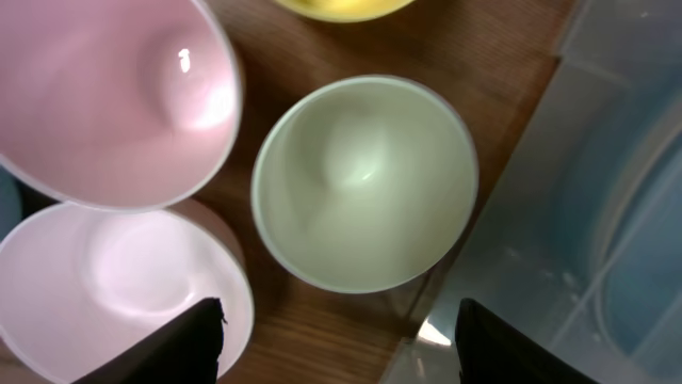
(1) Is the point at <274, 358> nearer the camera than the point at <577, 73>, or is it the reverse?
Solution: The point at <577, 73> is nearer.
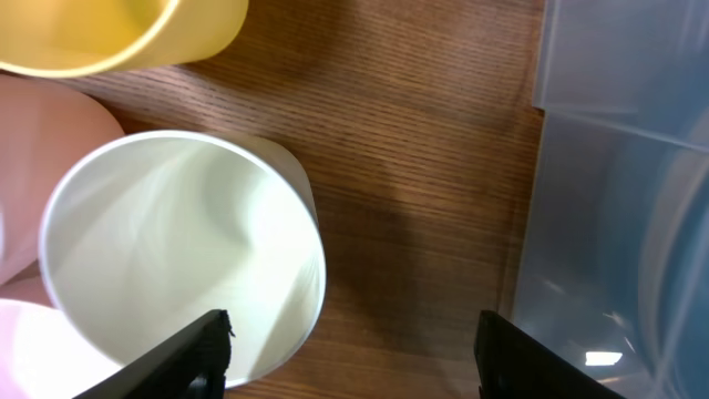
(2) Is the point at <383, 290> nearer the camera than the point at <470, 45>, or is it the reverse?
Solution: The point at <470, 45> is nearer.
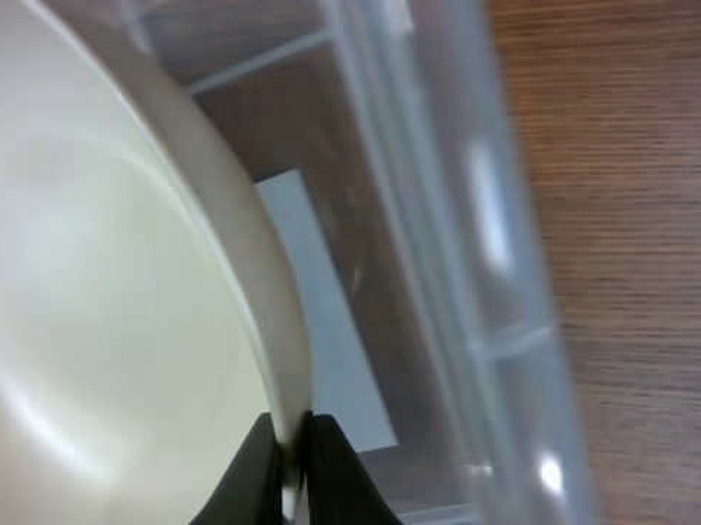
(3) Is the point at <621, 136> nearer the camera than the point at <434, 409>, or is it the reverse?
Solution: The point at <621, 136> is nearer.
